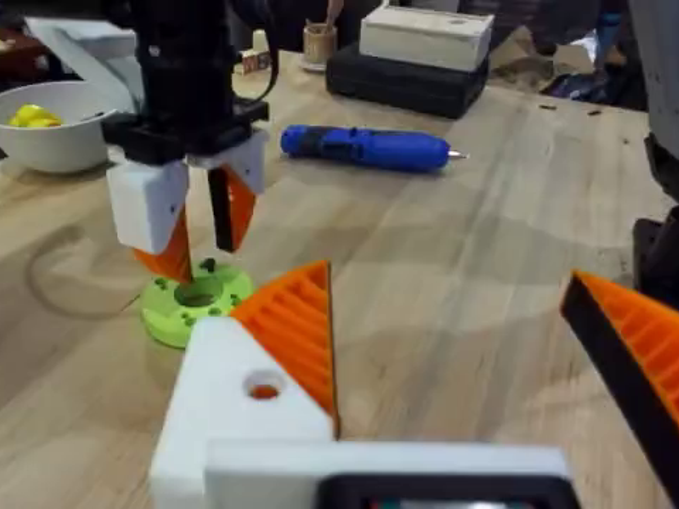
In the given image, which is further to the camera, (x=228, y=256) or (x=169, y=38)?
(x=228, y=256)

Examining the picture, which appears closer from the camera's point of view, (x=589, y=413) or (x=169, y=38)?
(x=169, y=38)

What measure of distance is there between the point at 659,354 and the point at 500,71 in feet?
3.653

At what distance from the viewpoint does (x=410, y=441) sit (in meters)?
0.331

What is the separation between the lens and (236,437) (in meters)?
0.116

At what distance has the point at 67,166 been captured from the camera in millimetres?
565

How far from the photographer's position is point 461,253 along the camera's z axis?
502mm

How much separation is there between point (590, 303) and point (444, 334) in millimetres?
237

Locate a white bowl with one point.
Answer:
(48,120)

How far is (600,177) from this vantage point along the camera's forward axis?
2.148 feet

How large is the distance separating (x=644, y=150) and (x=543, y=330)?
0.455 m

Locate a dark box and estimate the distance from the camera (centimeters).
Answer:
(410, 78), 78.7 centimeters

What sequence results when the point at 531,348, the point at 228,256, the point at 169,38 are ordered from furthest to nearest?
1. the point at 228,256
2. the point at 531,348
3. the point at 169,38

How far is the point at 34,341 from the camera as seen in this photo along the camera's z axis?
1.251 ft

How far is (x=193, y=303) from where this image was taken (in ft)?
1.374

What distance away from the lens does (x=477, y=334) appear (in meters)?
0.414

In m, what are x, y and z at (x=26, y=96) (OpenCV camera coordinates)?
(-0.375, -0.188, 0.610)

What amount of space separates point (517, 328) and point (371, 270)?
0.134 meters

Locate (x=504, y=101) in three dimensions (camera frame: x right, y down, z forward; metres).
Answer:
(0.276, -0.257, 0.873)
